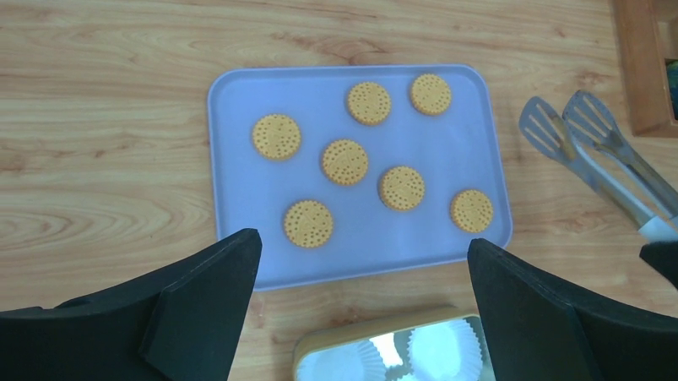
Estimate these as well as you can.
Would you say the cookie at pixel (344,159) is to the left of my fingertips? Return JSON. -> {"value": true}
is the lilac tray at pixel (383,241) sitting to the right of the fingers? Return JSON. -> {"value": true}
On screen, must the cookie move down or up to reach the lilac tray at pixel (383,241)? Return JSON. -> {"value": "down"}
